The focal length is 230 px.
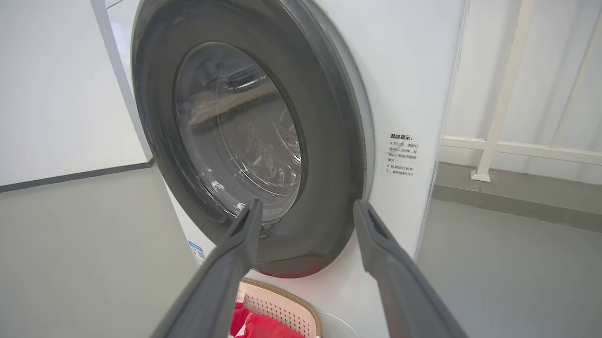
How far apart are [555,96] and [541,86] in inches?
2.08

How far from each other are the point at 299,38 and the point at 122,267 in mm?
871

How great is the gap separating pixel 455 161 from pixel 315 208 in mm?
852

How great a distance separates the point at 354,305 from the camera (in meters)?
0.366

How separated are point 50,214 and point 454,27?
1526 millimetres

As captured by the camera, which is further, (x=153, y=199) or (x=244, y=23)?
(x=153, y=199)

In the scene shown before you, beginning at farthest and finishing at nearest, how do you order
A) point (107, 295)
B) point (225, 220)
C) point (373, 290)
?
point (107, 295)
point (225, 220)
point (373, 290)

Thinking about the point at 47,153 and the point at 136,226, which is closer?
the point at 136,226

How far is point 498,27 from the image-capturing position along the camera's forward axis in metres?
0.685

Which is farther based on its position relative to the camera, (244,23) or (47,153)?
(47,153)

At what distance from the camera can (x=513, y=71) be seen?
686mm

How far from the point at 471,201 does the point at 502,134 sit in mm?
260

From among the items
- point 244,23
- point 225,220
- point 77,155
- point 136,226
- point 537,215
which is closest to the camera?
point 244,23

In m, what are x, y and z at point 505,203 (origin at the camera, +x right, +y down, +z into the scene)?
(0.690, 0.116, 0.759)

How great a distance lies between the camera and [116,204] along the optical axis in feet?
3.381

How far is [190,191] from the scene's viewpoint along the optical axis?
45.4cm

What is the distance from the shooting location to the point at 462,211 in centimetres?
79.2

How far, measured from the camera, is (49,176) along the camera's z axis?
1239mm

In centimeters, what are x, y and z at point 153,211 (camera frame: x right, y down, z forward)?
(-64.1, 17.9, 97.3)

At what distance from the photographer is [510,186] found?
0.794 metres

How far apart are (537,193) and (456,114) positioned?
380 mm

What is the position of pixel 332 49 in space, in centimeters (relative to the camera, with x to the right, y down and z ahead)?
(2.7, -10.7, 20.1)

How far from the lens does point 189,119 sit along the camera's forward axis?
0.427m
